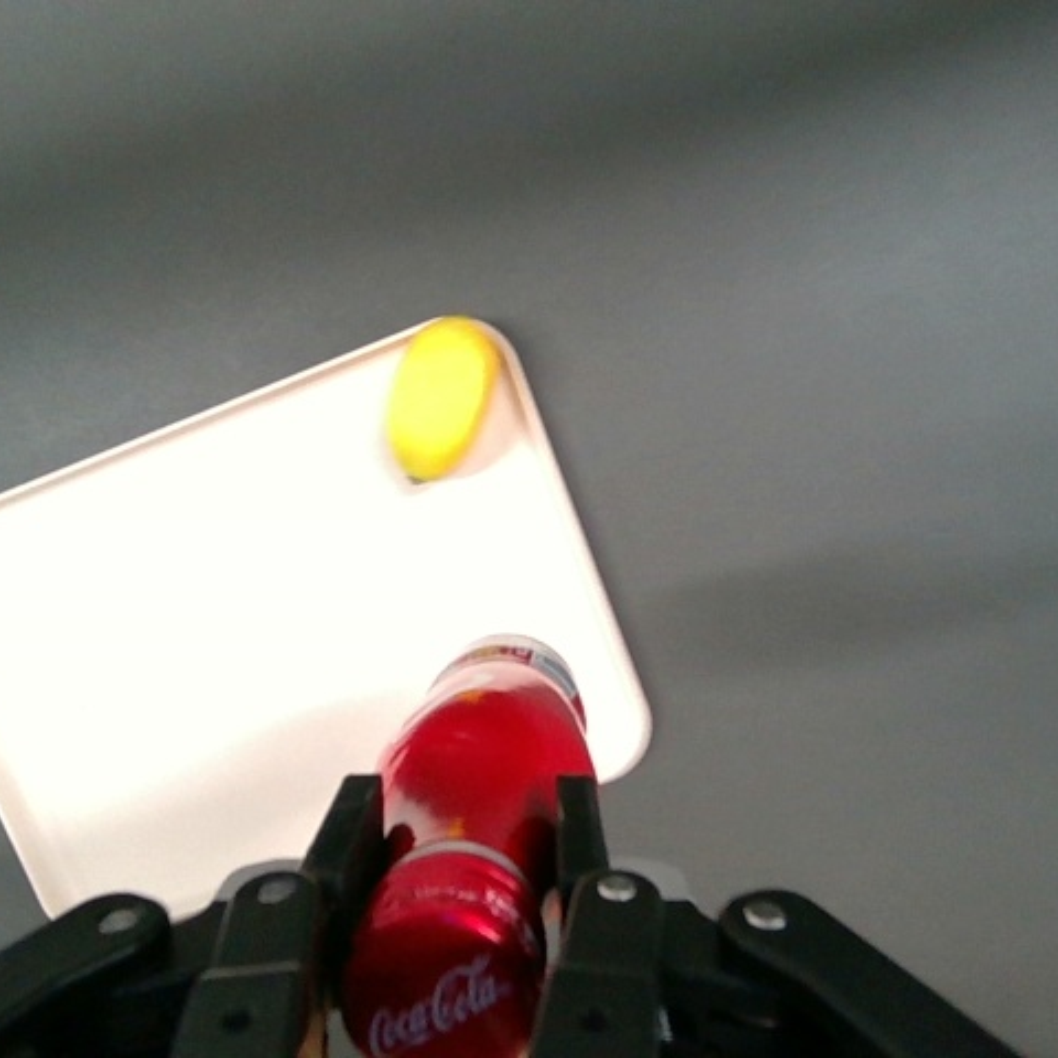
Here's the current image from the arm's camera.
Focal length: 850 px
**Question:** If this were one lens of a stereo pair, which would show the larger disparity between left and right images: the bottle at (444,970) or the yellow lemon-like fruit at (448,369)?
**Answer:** the bottle

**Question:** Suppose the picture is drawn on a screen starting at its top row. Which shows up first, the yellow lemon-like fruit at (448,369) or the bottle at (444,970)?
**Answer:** the yellow lemon-like fruit

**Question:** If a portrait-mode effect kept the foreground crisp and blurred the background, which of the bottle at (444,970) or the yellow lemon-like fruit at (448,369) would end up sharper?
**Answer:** the bottle

